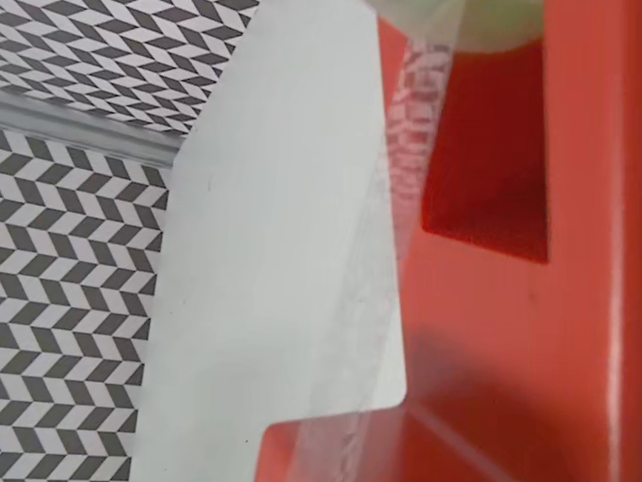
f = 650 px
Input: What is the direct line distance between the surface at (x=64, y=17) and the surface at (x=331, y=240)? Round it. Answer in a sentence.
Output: I get 0.45 m.
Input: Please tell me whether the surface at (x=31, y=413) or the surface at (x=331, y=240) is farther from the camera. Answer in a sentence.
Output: The surface at (x=31, y=413) lies farther out.
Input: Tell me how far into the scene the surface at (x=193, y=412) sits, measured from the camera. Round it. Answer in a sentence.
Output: The depth is 0.49 m.
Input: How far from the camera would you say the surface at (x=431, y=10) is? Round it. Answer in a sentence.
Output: I'd estimate 0.08 m.
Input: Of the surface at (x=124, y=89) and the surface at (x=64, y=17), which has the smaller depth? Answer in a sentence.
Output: The surface at (x=64, y=17) sits closer.
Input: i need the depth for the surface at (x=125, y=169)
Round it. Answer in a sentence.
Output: Its depth is about 0.86 m.
